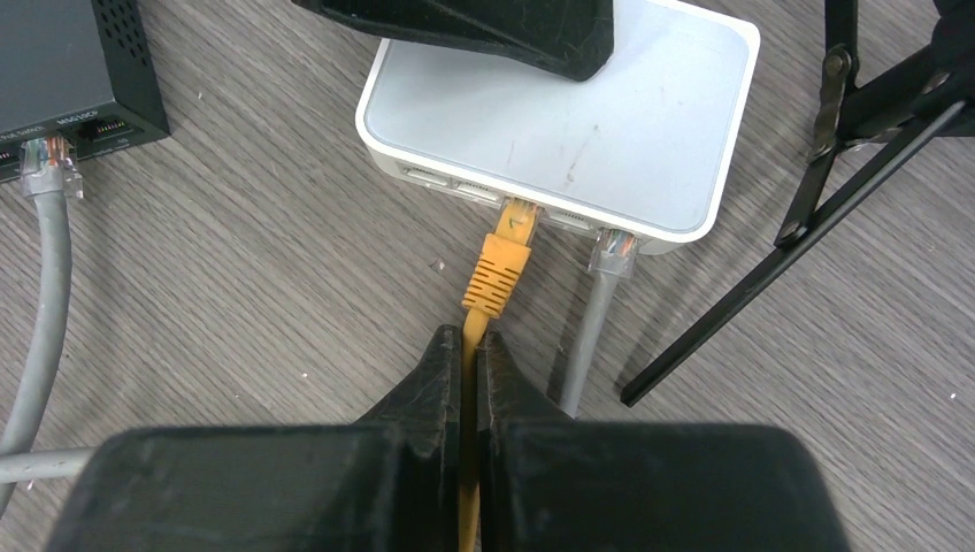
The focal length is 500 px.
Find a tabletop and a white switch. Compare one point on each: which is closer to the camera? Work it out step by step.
Tabletop: at (288, 299), depth ≈ 15.2 cm
White switch: at (563, 128), depth ≈ 12.9 cm
Depths: 12.9 < 15.2
Closer to the camera: white switch
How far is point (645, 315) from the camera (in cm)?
15.4
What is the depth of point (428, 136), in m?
0.129
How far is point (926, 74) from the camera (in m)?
0.116
